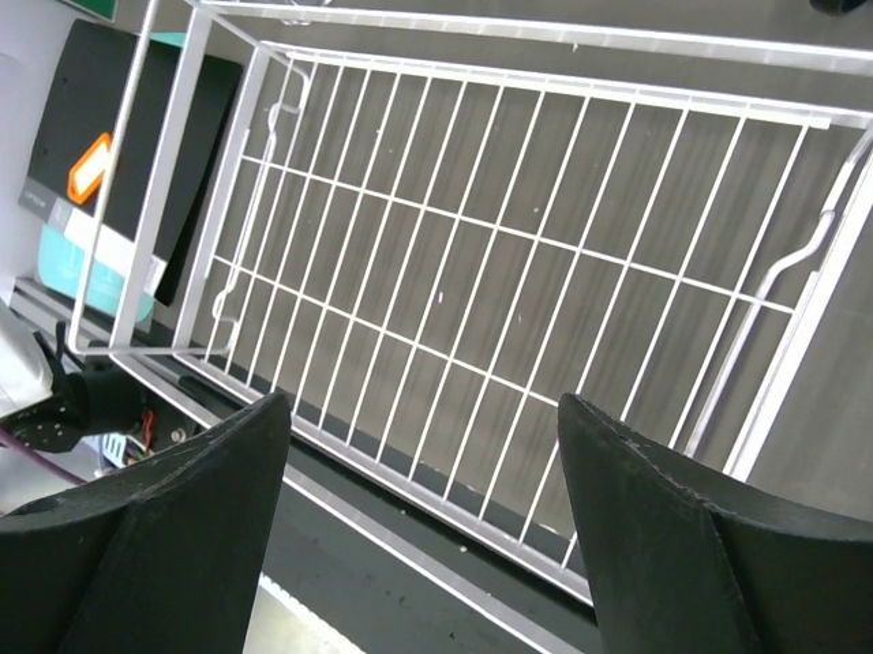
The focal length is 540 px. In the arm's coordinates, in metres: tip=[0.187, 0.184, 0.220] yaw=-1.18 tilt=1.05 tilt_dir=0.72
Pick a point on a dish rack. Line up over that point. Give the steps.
Dish rack: pixel (452, 273)
Where the gripper would land: (591, 390)
Gap right in the picture: about -0.095 m
Gap up in the picture: about 0.081 m
Picture right, in the arm's axes = (cos(yaw), sin(yaw)) = (cos(-1.18), sin(-1.18)) = (0.381, -0.925)
Picture up, in the arm's axes = (-sin(yaw), cos(yaw)) = (0.925, 0.381)
Move = gap right * picture right + gap up * picture up = -0.095 * (0.381, -0.925) + 0.081 * (0.925, 0.381) = (0.039, 0.119) m
Goal = tip + move = (0.187, 0.184) + (0.039, 0.119) = (0.226, 0.303) m
Distance to move = sqrt(0.039^2 + 0.119^2) = 0.125 m
Lined up to begin with (within 0.02 m)? 0.125 >= 0.02, so no
